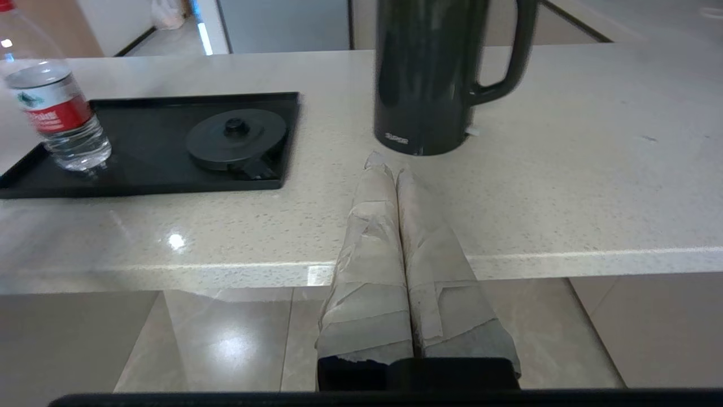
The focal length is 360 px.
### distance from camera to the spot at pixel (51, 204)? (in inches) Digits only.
16.1

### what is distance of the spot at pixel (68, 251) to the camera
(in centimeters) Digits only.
36.0

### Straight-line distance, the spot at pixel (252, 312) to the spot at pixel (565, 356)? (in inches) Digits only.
42.2

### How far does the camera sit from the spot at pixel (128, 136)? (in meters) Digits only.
0.505

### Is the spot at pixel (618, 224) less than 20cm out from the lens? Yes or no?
No

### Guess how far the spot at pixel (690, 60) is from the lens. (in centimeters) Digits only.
69.7

